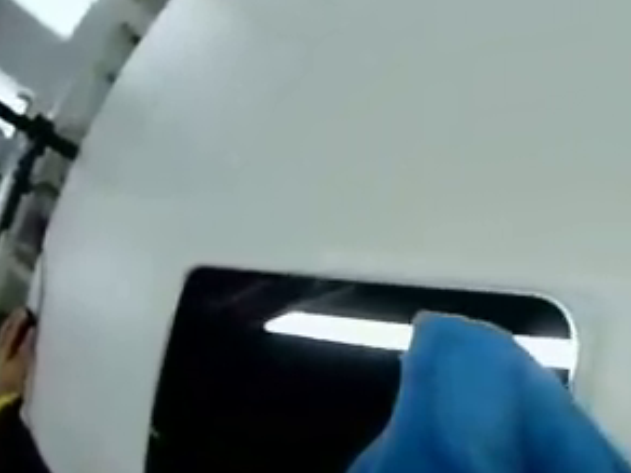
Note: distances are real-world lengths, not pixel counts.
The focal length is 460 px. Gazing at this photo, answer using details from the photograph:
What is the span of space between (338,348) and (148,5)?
489.4 centimetres

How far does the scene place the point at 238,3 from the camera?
50.4cm

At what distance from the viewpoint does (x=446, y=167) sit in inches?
7.29

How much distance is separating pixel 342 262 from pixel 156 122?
14.47 inches

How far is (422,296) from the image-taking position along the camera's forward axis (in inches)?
6.31

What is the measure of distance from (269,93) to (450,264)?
212 mm

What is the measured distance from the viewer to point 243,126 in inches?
12.74

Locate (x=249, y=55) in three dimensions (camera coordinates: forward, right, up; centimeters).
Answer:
(38.5, -6.9, 15.8)

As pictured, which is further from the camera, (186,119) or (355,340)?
(186,119)

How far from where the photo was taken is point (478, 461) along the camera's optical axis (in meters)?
0.096

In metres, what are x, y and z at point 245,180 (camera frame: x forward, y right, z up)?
(0.287, -0.046, 0.035)

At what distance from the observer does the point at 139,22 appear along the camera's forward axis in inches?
162.39

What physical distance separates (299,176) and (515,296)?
0.145 metres

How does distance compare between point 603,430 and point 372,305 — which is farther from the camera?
point 372,305

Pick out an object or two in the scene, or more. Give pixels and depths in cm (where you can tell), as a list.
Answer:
- blue cloth (487, 420): 10.1 cm
- mirror (253, 402)

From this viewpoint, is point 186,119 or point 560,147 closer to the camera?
point 560,147

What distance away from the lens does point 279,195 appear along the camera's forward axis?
0.255 m

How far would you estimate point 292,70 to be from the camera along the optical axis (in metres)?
0.315
